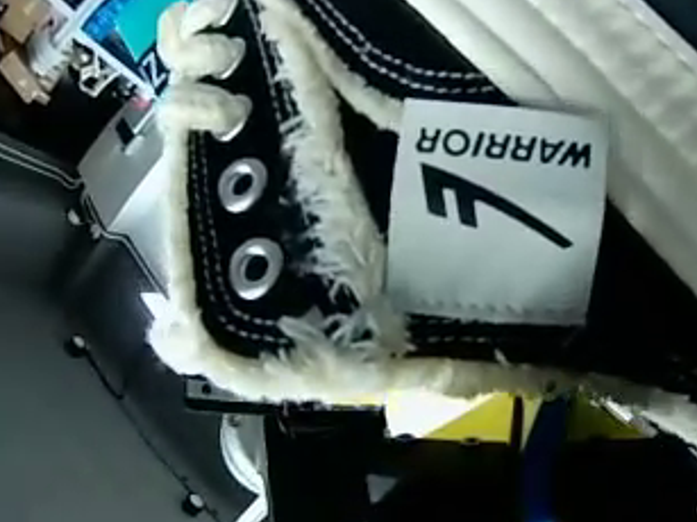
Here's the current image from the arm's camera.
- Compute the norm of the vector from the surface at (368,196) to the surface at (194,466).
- The 3D distance between the surface at (368,196) and the surface at (194,466) comes to 3.411 meters.
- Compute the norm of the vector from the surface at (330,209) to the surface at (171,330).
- The 3D distance between the surface at (330,209) and the surface at (171,330) comes to 0.041 meters.
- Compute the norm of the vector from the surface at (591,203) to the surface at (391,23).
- The 3D distance between the surface at (591,203) and the surface at (391,23) comes to 0.052 meters.
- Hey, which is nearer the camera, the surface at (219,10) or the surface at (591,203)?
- Between the surface at (219,10) and the surface at (591,203), the one more in the foreground is the surface at (591,203).
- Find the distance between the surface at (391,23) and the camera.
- Looking through the camera, the surface at (391,23) is about 0.085 meters away.
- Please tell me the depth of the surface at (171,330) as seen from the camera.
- The z-distance from the camera to the surface at (171,330) is 0.092 meters.
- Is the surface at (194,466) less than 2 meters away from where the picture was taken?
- No
